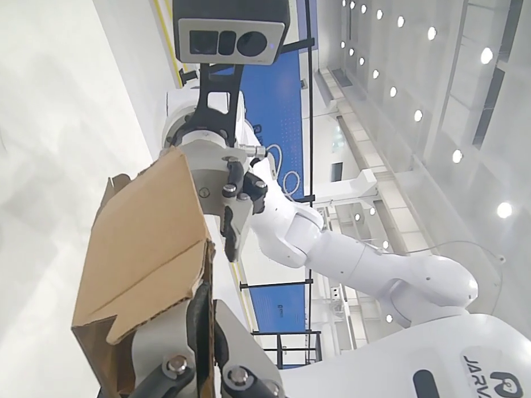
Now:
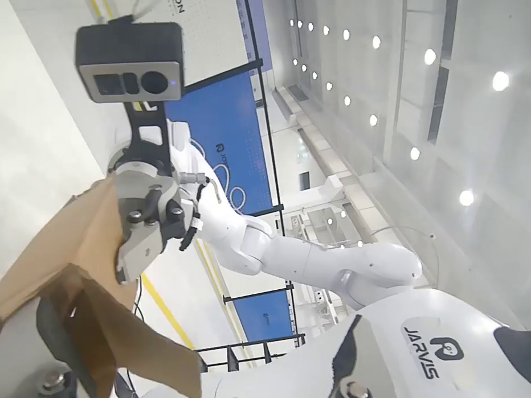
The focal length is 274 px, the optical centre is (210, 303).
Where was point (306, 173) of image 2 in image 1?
[339, 164]
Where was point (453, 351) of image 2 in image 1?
[513, 389]
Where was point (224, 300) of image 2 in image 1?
[241, 286]
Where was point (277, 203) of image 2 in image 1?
[308, 193]
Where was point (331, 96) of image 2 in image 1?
[377, 85]
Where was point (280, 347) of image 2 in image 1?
[293, 341]
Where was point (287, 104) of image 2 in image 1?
[329, 88]
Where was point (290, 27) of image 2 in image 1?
[341, 7]
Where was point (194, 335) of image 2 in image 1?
hidden
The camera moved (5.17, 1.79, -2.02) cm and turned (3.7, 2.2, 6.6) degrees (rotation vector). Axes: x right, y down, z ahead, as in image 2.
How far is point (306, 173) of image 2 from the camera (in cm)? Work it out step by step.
Match in image 1: (339, 164)
Lens distortion: small
Without the rotation = (339, 164) rotated by (-3.7, -2.2, -6.6) degrees = (308, 175)
Disparity in x = 308 - 306 = 2 px, too small to triangulate
Depth by eye ≈ 580.3 cm
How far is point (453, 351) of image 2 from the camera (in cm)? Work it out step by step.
Match in image 1: (513, 389)
Lens distortion: too large to triangulate
Depth by eye ≈ 30.2 cm
